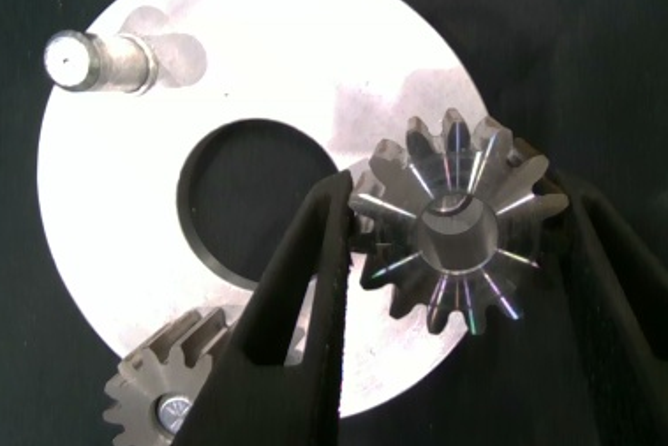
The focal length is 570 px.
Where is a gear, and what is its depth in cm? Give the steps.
Location: (450, 208)
Opposite edges: (415, 306), (492, 120)
Size in the image = sqrt((492 - 415)^2 + (306 - 120)^2) = 201 px
Real size: about 3.8 cm
Depth = focal length * real size / size in the image = 570 * 3.8 / 201 = 10.8 cm
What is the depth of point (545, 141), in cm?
15.8
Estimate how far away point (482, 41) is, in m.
0.154
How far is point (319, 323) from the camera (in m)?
0.083
